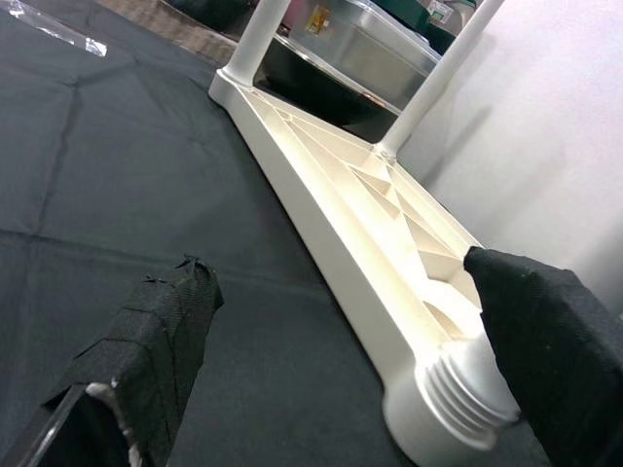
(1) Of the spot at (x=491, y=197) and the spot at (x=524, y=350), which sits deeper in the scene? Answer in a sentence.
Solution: Given the spot at (x=491, y=197) and the spot at (x=524, y=350), the farther one from the lens is the spot at (x=491, y=197).
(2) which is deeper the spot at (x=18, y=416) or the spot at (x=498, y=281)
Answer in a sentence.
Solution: Depth comparison of the spot at (x=18, y=416) and the spot at (x=498, y=281): the farther is the spot at (x=18, y=416).
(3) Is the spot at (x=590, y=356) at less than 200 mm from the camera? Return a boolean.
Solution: True
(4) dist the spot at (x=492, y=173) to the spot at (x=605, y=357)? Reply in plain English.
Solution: Straight-line distance, the spot at (x=492, y=173) to the spot at (x=605, y=357): 769 mm.
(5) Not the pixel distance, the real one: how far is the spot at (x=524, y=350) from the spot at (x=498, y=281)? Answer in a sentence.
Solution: The segment joining the spot at (x=524, y=350) and the spot at (x=498, y=281) has a length of 17 mm.
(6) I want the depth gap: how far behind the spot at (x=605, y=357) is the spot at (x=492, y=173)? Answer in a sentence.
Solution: Compared with the spot at (x=605, y=357), the spot at (x=492, y=173) is farther from the lens by 697 mm.
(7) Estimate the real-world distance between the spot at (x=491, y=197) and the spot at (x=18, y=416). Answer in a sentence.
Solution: The real-world distance between the spot at (x=491, y=197) and the spot at (x=18, y=416) is approximately 770 mm.
